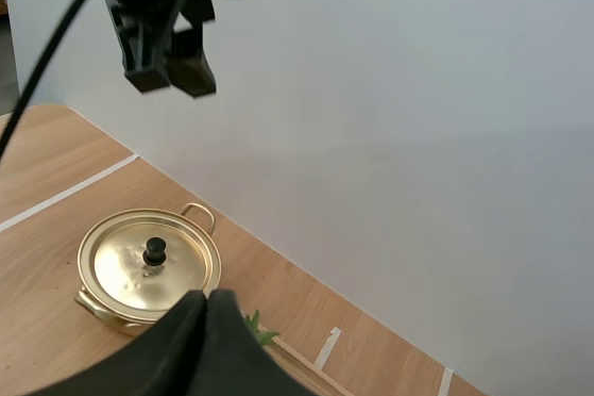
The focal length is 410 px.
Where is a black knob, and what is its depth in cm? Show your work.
Pixel: (153, 254)
Endpoints: (154, 237), (154, 265)
Size in the image = 265 - 237 = 28 px
Real size ~ 3.3 cm
Distance = focal length * real size / size in the image = 410 * 3.3 / 28 = 48.3 cm
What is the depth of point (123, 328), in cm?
47.0
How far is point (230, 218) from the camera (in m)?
0.695
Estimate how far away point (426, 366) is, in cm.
58.4
